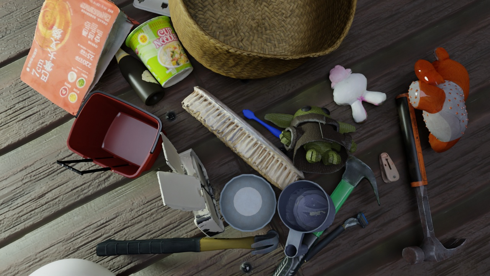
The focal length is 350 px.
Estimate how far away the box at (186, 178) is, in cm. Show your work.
Edge pixels: (161, 132), (222, 232)
Actual size ≈ 19.6 cm
Size in pixels = sqrt((222 - 161)^2 + (232 - 132)^2) = 117 px
Distance = focal length * actual size / size in pixels = 350 * 19.6 / 117 = 58.6 cm
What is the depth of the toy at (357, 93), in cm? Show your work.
Edge pixels: (336, 65), (378, 105)
Actual size ≈ 11.4 cm
Size in pixels = sqrt((378 - 336)^2 + (105 - 65)^2) = 58 px
Distance = focal length * actual size / size in pixels = 350 * 11.4 / 58 = 68.8 cm
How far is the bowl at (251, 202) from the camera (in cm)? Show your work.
Edge pixels: (219, 202), (276, 202)
Actual size ≈ 11.0 cm
Size in pixels = 276 - 219 = 57 px
Distance = focal length * actual size / size in pixels = 350 * 11.0 / 57 = 67.5 cm
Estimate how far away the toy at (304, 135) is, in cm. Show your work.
Edge pixels: (264, 116), (355, 150)
Actual size ≈ 17.5 cm
Size in pixels = sqrt((355 - 264)^2 + (150 - 116)^2) = 97 px
Distance = focal length * actual size / size in pixels = 350 * 17.5 / 97 = 63.1 cm
